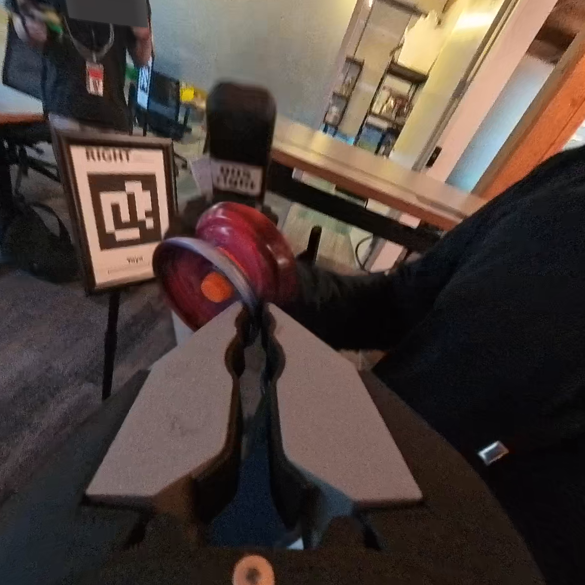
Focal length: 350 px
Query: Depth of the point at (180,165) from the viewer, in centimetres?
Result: 429.0
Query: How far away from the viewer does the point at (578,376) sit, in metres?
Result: 0.227
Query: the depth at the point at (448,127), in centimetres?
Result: 297.7
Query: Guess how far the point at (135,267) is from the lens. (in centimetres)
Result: 78.6
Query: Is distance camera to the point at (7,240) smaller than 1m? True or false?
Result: False.
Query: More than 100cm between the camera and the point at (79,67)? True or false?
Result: True.
